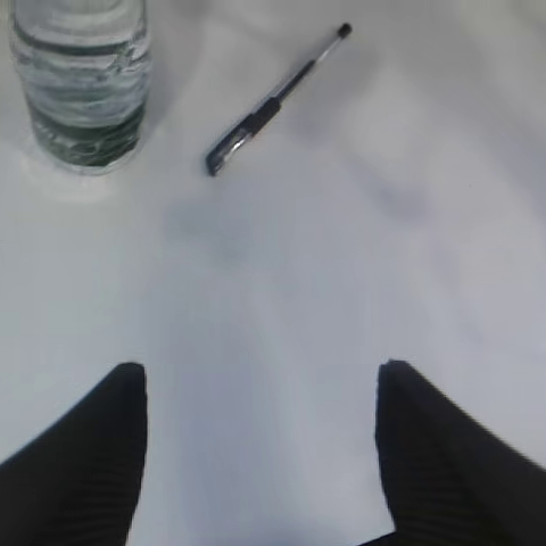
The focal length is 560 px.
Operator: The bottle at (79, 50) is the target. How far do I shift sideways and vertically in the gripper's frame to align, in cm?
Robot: left: 7.1 cm and up: 6.8 cm
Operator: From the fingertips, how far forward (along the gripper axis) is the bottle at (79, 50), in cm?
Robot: 13.2 cm
